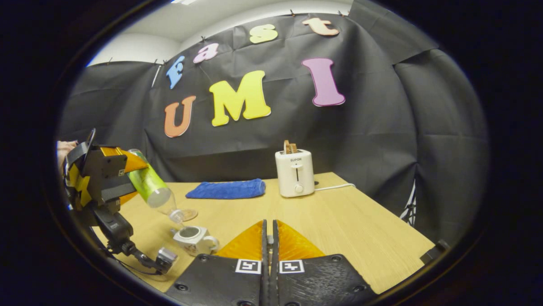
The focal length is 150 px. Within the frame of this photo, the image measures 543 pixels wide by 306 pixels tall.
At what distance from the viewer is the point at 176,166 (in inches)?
33.15

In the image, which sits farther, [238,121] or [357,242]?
[238,121]

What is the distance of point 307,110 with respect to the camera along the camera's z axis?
632 millimetres

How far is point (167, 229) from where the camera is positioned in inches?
10.24

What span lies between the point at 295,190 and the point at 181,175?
789 millimetres

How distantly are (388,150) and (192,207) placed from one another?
86.9 centimetres

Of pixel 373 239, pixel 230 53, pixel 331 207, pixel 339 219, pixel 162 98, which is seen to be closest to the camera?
pixel 373 239

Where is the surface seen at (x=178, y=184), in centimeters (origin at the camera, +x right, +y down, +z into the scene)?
(-61.2, 22.5, 78.5)

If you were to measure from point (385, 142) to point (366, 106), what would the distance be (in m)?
0.22

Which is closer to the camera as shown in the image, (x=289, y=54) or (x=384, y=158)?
(x=384, y=158)

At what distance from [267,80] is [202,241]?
80.2 centimetres

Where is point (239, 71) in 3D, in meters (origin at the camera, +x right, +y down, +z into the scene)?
(-0.196, -0.564, 0.733)

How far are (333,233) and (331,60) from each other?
0.82 meters

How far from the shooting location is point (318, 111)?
61.9cm

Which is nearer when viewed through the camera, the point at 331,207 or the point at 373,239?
the point at 373,239

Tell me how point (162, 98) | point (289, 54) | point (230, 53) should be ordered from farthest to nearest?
point (162, 98) > point (230, 53) > point (289, 54)

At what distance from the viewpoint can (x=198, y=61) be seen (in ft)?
2.68

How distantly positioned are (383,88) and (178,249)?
39.63 inches

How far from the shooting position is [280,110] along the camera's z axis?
2.211 ft

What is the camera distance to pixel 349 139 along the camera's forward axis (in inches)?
23.67

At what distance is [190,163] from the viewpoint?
81.0 centimetres

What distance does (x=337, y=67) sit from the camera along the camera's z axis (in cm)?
55.1

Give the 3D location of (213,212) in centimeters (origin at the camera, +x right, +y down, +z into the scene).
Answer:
(-18.3, 21.0, 39.1)
